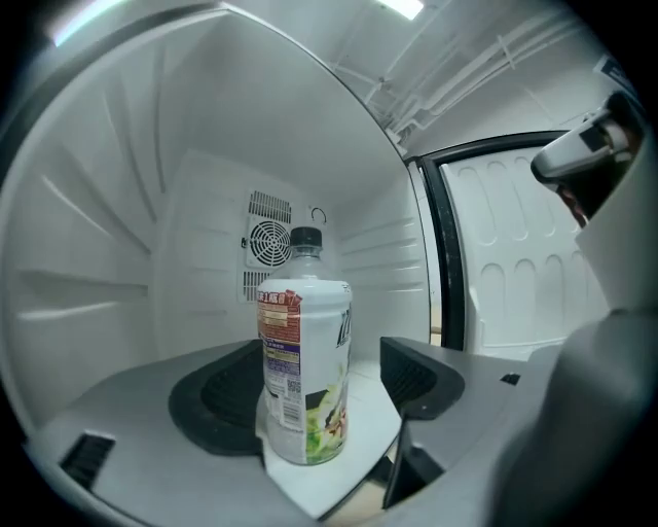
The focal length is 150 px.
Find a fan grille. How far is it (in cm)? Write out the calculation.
Location: (270, 239)
Opposite edges: (270, 221), (270, 266)
Apparent span = 266 - 221 = 45 px
Physical span ≈ 8.0 cm
Depth = focal length * physical span / apparent span = 150 * 8.0 / 45 = 26.7 cm
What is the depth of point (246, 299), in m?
0.220
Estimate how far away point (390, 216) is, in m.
0.292
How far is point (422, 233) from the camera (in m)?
0.249
